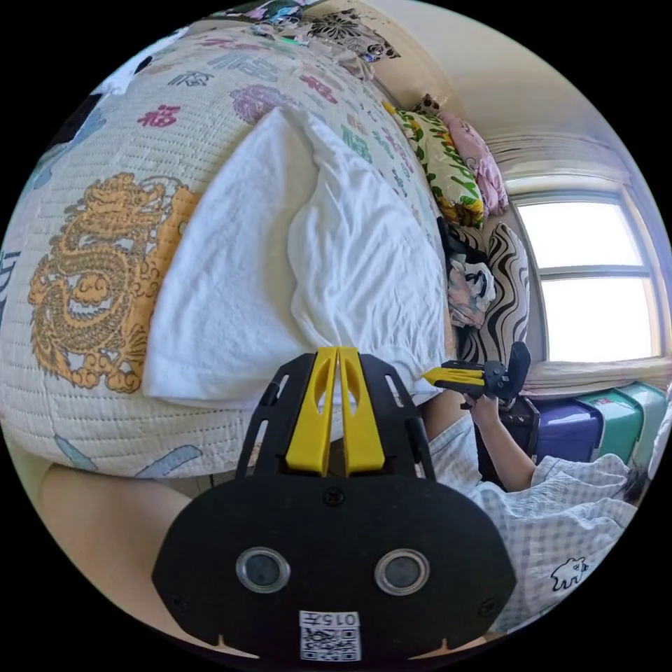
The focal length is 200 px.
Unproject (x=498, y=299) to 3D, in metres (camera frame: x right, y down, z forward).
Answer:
(0.652, -0.178, 0.647)

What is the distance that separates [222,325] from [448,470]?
1.683 feet

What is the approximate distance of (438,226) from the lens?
0.690m

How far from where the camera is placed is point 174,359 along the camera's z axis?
95 millimetres

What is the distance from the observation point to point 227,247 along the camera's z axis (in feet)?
0.407

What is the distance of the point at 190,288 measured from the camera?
0.106 metres

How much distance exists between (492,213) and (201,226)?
1.655m

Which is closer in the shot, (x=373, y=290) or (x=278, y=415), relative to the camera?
(x=278, y=415)

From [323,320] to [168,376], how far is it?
0.424ft

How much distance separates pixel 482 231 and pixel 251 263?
4.868ft

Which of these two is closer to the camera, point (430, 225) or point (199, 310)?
point (199, 310)

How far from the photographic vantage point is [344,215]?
18.1 cm

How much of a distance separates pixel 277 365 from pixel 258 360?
0.017m

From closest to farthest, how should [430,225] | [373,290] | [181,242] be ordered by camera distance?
[181,242] < [373,290] < [430,225]

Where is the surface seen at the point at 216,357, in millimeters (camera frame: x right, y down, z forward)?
(-83, 10, 117)

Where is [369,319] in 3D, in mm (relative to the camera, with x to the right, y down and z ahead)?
(37, -29, 240)

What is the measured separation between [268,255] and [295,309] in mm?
51

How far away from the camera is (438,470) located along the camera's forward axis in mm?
362

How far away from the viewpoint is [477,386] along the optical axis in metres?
0.270

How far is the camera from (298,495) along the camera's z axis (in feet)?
0.149

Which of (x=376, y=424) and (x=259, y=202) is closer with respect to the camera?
(x=376, y=424)

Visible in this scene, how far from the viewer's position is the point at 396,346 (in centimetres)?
29.6

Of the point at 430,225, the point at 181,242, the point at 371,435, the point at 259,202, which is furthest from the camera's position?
the point at 430,225
